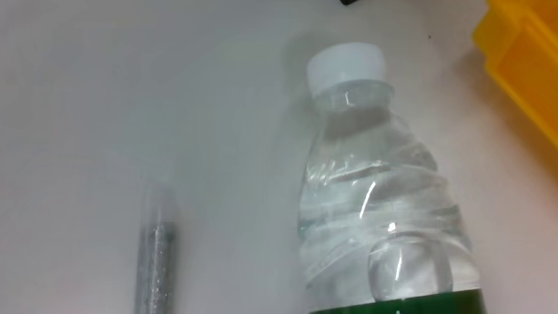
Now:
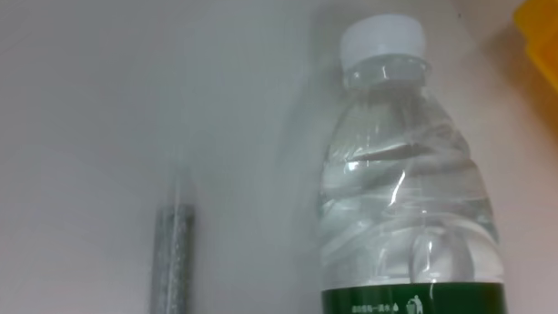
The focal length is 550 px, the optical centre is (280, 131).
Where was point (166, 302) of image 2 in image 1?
out of view
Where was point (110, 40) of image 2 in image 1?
[102, 74]
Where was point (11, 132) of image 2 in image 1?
[12, 160]
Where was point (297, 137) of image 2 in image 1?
[273, 158]
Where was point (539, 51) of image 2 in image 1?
[496, 68]
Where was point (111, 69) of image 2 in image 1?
[102, 101]
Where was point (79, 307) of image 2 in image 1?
out of view
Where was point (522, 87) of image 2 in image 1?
[492, 104]
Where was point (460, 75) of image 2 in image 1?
[430, 95]
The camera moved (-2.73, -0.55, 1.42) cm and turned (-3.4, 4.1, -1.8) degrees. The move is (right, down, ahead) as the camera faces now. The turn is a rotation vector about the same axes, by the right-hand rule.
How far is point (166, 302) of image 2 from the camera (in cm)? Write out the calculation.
Match in image 1: out of view, so can't triangulate
Estimated depth ≈ 19.8 cm
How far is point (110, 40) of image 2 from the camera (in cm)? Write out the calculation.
Match in image 1: (102, 74)
Lens distortion: small
Corrected for the turn = (102, 74) rotated by (3.4, -4.1, 1.8) degrees = (58, 32)
Parallax in x = 58 - 110 = -52 px
Pixels from centre = 58 - 280 = -222 px
Depth = (focal length · move right - pixels from centre · move ahead) / parallax = (550 · (-2.73) - (-222) · 1.42) / (-52) = (-1501.5 - (-315.24)) / (-52) = -1186.26 / (-52) = 22.8 cm
